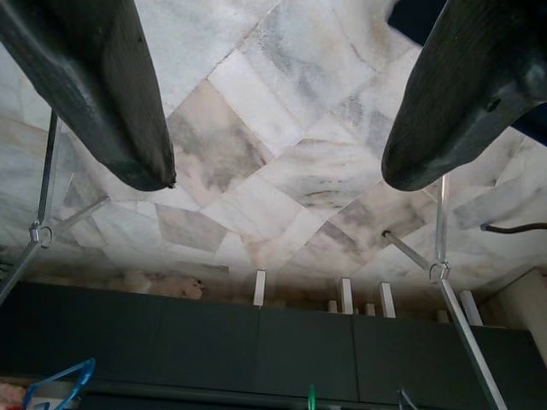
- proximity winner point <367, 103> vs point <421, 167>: point <421, 167>
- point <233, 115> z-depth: 89.4 cm
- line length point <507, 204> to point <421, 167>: 124.6 cm
